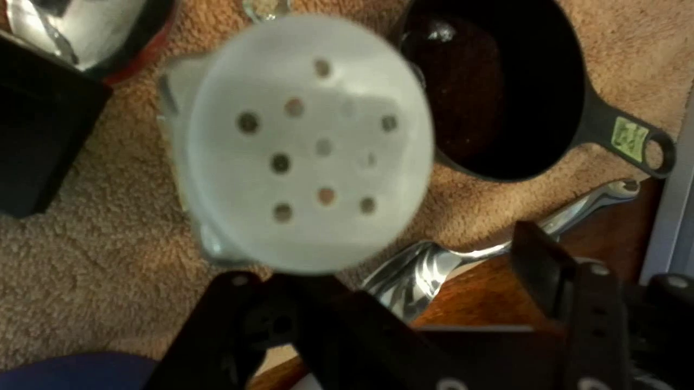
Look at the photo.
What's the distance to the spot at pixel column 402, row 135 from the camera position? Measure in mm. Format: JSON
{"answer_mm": 65}
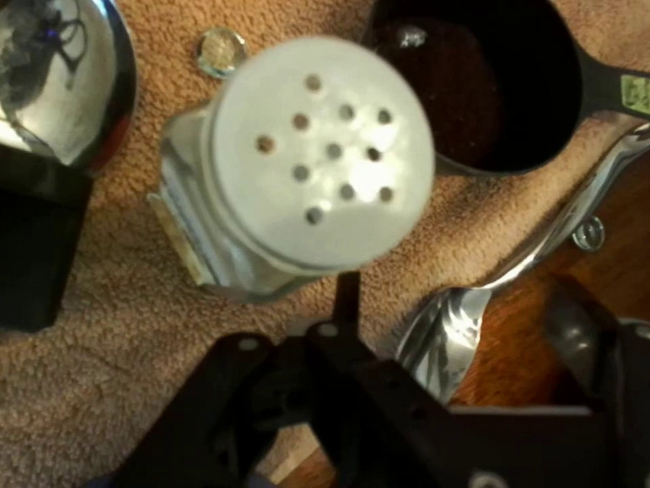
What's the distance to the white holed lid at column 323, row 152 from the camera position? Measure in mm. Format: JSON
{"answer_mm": 84}
